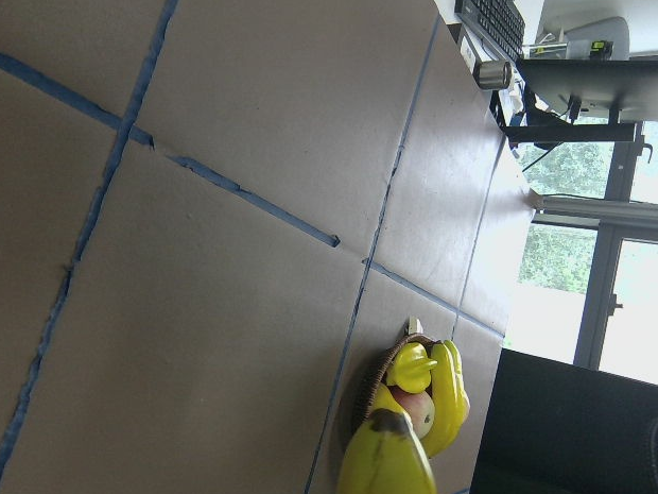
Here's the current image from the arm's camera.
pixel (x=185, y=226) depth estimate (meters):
0.418
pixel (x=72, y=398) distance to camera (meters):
0.357
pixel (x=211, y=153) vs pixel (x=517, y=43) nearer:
pixel (x=211, y=153)
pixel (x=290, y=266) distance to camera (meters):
0.540
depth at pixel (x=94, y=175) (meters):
0.348
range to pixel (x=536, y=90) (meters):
1.108
